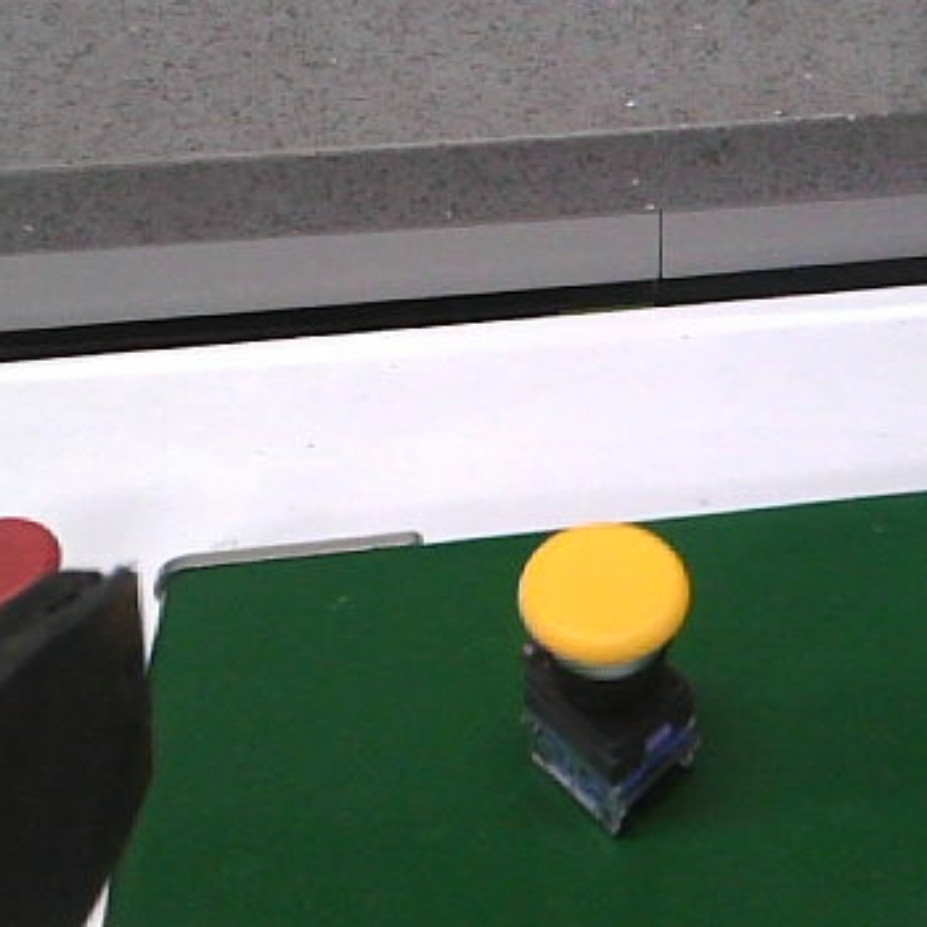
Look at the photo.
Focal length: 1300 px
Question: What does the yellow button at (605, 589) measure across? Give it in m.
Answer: approximately 0.037 metres

